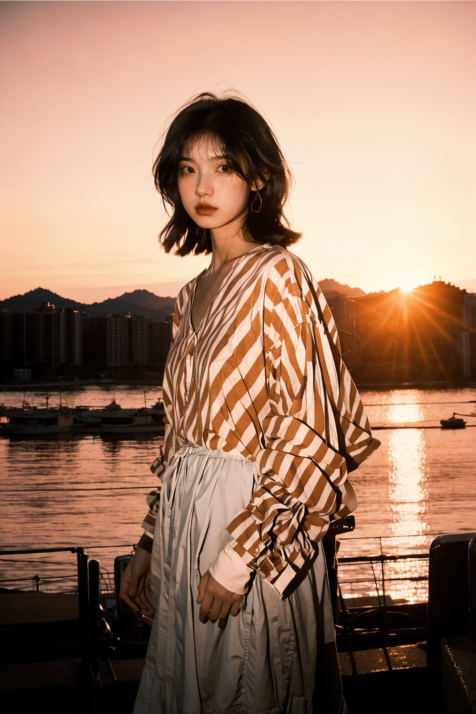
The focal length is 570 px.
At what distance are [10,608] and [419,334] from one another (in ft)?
92.5

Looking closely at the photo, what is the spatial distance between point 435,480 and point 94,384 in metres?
26.8

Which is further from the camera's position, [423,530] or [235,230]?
[423,530]

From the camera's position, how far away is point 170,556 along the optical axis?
30.1 inches

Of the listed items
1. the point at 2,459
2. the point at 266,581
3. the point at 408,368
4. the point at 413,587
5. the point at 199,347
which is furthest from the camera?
the point at 2,459

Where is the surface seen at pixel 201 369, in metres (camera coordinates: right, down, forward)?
(-0.05, 0.02, 0.76)

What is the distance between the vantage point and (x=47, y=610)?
26.6 ft

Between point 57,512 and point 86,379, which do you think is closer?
point 57,512

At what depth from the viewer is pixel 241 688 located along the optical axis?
653mm

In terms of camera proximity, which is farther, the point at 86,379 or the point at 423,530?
the point at 86,379

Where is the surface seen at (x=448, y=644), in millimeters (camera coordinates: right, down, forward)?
(467, 640, 1264)

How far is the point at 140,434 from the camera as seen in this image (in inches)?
1843

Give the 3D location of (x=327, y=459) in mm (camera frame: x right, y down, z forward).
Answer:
(100, 115, 640)

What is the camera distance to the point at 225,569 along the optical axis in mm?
615

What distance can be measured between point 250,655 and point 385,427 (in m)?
52.3

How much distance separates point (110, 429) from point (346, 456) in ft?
160

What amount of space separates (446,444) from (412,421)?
15.8ft

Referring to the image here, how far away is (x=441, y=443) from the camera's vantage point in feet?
164

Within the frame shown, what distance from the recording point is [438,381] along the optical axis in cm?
4034

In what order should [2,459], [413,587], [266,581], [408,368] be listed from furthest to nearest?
[2,459], [408,368], [413,587], [266,581]

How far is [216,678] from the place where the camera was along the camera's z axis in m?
0.67

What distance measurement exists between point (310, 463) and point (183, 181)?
18.7 inches

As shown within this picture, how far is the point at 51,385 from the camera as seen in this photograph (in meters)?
55.2
